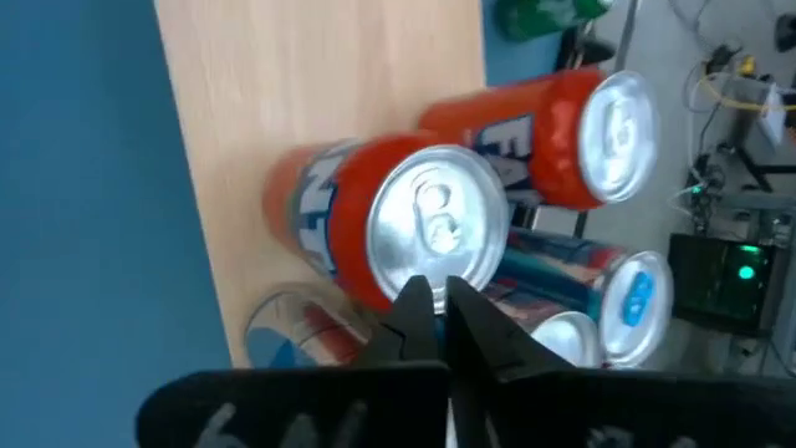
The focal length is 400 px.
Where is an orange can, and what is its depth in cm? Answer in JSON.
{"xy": [562, 128], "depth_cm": 16.4}
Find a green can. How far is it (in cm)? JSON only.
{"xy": [529, 19], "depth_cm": 42.3}
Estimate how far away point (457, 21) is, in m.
0.264
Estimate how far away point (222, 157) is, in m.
0.204
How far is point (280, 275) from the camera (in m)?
0.227
